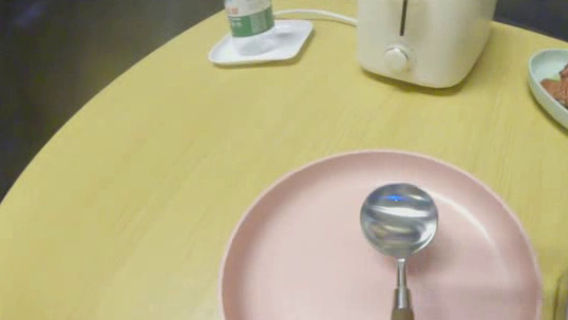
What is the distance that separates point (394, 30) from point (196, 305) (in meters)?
0.33

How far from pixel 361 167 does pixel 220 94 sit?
0.797 feet

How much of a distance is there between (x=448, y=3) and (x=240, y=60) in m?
0.29

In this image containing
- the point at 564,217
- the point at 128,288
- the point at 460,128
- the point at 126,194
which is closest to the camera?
the point at 564,217

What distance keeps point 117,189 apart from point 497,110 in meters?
0.43

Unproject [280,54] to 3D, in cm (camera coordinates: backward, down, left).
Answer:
(-46.3, -16.6, 1.5)

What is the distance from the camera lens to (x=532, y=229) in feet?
0.70

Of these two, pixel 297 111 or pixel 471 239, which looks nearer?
pixel 471 239

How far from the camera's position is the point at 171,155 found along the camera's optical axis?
0.38 metres

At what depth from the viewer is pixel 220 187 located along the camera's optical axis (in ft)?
1.06

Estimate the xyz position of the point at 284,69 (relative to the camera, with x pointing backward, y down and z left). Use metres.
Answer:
(-0.446, -0.136, 0.006)

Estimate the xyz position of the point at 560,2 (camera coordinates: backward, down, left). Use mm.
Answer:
(-401, -349, -426)

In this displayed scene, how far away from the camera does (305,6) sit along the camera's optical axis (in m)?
0.61

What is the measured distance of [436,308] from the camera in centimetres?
19.2

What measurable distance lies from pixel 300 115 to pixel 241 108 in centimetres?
7.8

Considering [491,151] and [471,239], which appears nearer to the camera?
[471,239]

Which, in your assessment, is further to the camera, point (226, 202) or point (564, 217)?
point (226, 202)

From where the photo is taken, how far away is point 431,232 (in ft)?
0.62

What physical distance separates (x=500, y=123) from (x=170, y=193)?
0.34 m

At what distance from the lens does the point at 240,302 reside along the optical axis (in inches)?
8.64

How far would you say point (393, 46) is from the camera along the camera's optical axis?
1.080 feet

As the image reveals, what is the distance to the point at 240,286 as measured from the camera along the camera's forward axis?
228mm

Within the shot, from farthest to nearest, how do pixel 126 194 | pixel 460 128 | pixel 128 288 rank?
pixel 126 194
pixel 460 128
pixel 128 288
